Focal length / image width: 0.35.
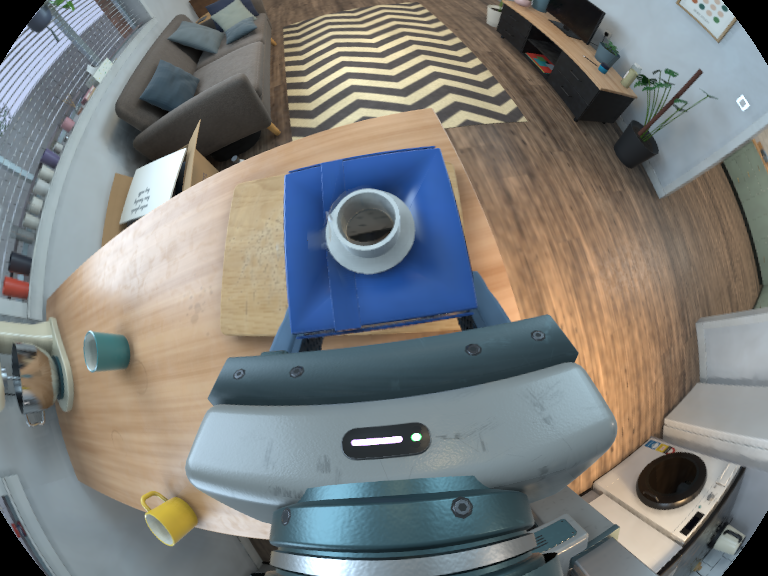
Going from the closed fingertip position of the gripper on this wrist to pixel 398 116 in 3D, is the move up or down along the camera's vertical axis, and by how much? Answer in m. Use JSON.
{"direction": "up", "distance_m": 0.300}

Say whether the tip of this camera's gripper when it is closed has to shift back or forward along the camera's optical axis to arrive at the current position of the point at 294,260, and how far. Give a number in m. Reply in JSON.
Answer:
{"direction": "back", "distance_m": 0.069}

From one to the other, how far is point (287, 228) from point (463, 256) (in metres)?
0.066

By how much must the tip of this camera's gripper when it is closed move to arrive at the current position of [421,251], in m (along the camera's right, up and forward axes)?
(0.013, 0.004, -0.072)

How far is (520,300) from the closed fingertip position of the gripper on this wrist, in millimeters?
1275

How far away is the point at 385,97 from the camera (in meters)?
1.484

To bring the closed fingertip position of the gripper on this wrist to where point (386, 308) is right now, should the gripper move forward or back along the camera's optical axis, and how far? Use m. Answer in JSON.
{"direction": "back", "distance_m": 0.074}

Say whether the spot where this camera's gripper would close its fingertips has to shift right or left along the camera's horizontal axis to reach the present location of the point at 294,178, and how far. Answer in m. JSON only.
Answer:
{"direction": "left", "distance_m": 0.037}

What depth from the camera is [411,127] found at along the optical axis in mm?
407

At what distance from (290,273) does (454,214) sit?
6.4 centimetres

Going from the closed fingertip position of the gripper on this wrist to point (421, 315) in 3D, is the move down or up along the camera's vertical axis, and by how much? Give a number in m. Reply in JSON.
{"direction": "down", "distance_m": 0.018}

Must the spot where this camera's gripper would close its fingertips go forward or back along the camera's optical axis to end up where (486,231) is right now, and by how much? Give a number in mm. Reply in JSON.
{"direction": "forward", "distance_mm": 206}

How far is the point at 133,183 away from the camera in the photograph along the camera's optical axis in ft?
2.869

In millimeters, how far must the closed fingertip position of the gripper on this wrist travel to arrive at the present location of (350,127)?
376

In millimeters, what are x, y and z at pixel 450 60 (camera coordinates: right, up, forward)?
(533, 1823, 1552)

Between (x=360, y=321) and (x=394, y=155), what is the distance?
6.6 cm

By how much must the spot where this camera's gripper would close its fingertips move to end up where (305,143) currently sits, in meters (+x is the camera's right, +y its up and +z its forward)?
(-0.139, 0.247, 0.248)

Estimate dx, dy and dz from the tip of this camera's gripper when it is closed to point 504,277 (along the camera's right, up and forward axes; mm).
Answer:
(173, 7, 193)

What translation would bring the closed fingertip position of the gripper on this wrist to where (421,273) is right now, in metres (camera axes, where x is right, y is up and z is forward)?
(0.013, -0.004, -0.073)

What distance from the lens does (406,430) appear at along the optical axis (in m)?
0.051
